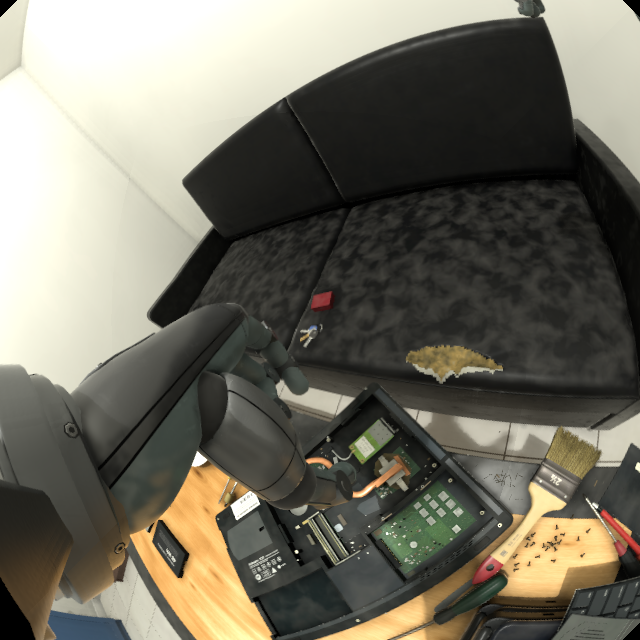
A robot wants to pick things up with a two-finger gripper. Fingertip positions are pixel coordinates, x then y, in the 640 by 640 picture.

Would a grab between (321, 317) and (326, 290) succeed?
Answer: Yes

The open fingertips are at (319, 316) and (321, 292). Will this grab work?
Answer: Yes

